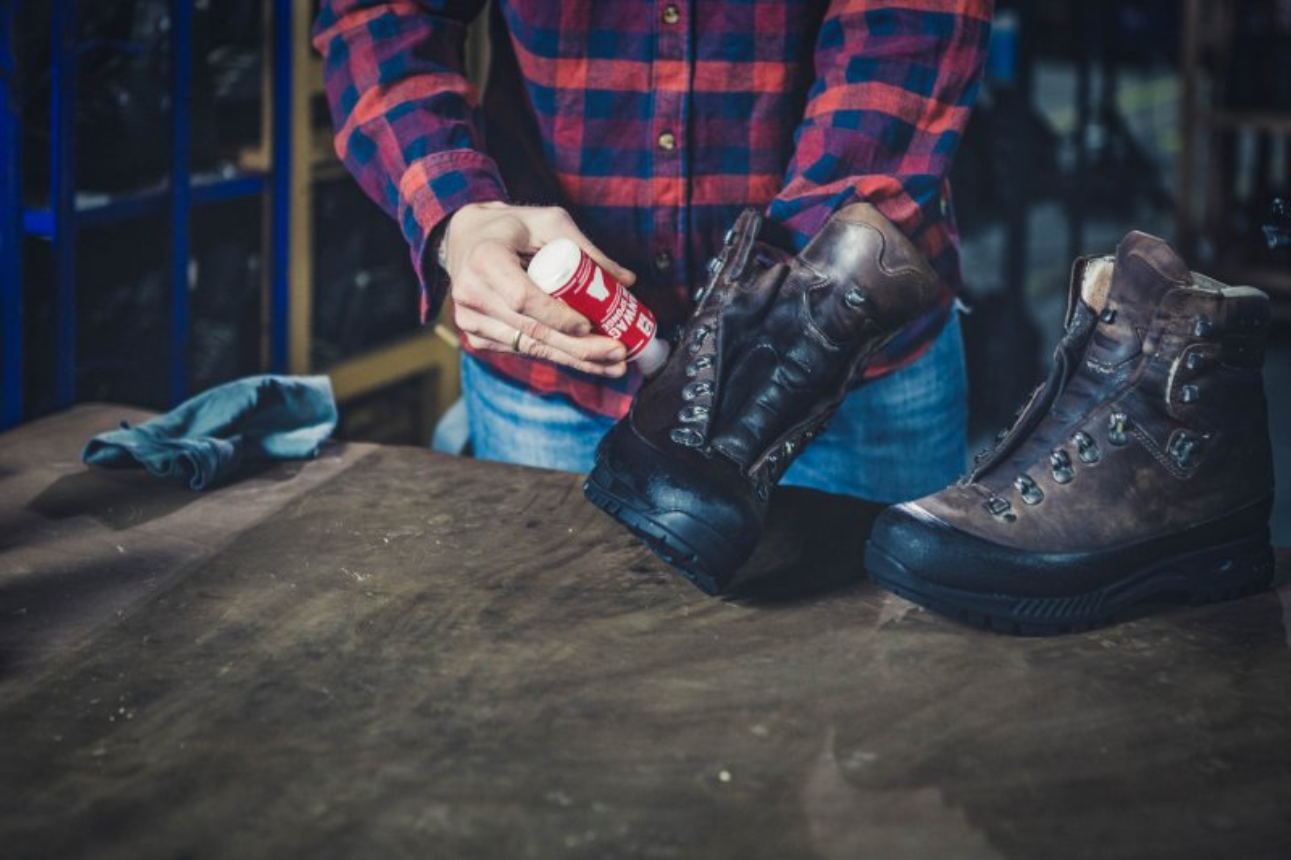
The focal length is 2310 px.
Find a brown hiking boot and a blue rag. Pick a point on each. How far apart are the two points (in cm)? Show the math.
Brown hiking boot: at (1111, 465), depth ≈ 156.4 cm
Blue rag: at (223, 431), depth ≈ 187.7 cm
Difference in the image plane ≈ 65.8 cm
Depth difference = 187.7 - 156.4 = 31.3 cm
Total distance = sqrt(difference in the image plane^2 + depth difference^2) = sqrt(65.8^2 + 31.3^2) = 72.9 cm
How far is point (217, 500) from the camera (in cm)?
178.9
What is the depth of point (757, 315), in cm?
167.5
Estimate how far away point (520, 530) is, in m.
1.727
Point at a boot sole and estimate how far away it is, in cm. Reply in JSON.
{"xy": [1094, 604], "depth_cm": 154.4}
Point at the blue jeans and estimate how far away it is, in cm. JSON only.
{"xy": [844, 457], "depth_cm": 196.3}
